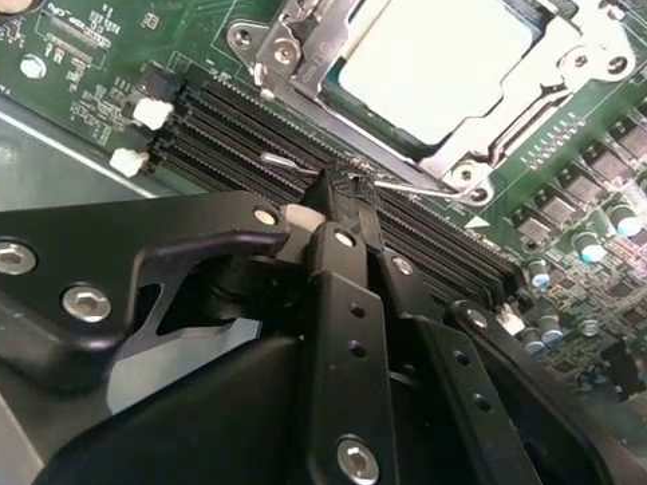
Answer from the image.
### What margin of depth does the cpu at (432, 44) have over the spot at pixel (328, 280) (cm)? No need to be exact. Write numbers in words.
five centimetres

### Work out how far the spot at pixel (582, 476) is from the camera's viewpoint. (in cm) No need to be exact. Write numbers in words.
nine centimetres

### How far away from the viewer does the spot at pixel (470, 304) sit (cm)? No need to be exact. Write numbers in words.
twelve centimetres

